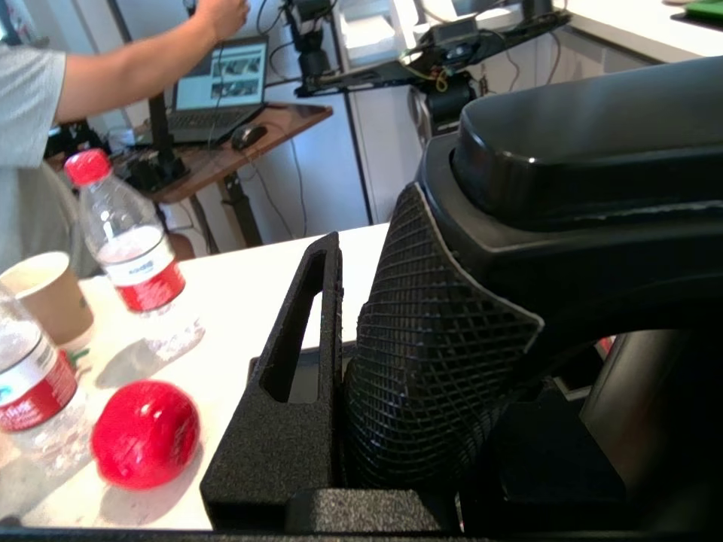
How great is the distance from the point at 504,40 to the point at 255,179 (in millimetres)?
957

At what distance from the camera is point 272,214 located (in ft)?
6.26

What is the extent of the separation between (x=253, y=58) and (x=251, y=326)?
109.7 centimetres

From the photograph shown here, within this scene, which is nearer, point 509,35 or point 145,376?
point 145,376

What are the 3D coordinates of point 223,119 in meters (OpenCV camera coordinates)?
(-0.376, -0.412, 1.317)

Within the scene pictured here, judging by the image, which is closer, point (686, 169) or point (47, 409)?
point (686, 169)

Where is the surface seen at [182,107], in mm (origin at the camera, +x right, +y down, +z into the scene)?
(-539, -493, 1456)

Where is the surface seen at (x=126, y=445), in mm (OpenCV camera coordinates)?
(-167, 124, 338)

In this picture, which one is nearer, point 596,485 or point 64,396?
point 596,485

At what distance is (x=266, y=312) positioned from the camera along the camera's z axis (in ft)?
1.75

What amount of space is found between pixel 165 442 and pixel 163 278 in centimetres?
16.8

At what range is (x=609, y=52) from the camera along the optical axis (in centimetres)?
120.8

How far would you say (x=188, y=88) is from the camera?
4.730 feet

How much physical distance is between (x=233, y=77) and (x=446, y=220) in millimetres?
1498

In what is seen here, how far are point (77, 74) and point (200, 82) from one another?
29.96 inches

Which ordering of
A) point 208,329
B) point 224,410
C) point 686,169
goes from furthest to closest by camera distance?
point 208,329, point 224,410, point 686,169

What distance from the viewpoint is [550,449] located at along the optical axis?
0.08 metres

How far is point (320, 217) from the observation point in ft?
6.35

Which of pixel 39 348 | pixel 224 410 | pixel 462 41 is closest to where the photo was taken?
pixel 39 348

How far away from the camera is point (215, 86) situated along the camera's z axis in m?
1.42

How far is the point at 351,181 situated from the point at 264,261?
1277mm

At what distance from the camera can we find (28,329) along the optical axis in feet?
1.15

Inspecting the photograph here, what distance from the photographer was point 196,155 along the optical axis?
116.8 centimetres
